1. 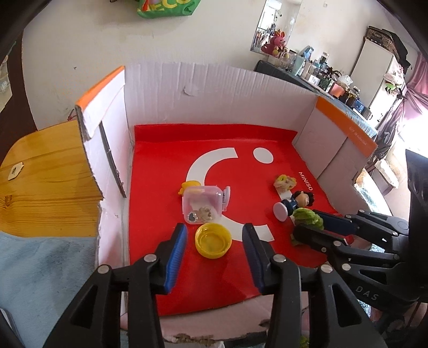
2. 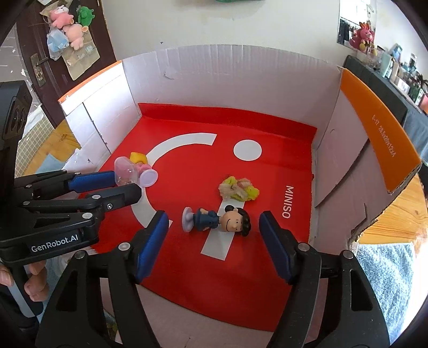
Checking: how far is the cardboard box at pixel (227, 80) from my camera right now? 166 mm
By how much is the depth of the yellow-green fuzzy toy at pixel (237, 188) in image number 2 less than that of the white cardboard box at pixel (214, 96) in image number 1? 45 mm
